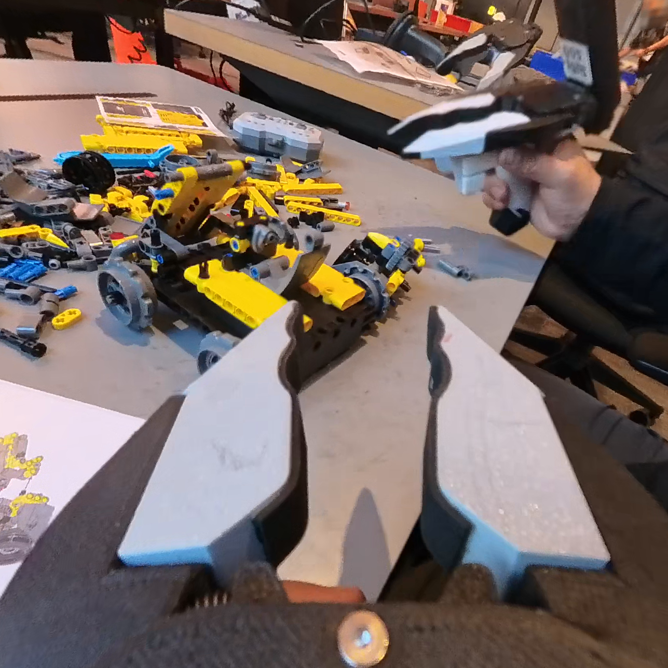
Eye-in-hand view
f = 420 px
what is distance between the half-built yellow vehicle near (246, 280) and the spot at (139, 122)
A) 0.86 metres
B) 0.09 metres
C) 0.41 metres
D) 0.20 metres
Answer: C
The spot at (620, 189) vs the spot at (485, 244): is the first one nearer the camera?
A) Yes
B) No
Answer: A
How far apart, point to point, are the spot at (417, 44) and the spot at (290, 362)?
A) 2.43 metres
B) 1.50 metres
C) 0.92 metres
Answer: C
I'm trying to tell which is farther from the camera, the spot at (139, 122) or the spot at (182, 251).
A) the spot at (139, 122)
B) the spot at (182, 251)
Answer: A
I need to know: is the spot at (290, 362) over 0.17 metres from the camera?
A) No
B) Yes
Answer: A
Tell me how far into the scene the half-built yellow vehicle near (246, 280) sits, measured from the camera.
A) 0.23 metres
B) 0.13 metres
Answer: A
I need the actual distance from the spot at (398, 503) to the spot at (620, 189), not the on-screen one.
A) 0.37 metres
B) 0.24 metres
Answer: A
